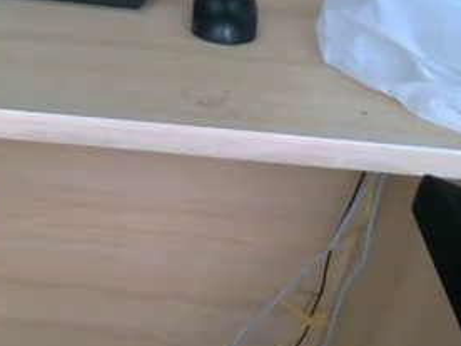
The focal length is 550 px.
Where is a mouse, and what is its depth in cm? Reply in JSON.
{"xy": [224, 2], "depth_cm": 39.7}
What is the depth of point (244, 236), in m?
0.888
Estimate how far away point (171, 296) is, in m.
0.979
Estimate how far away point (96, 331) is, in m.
1.047
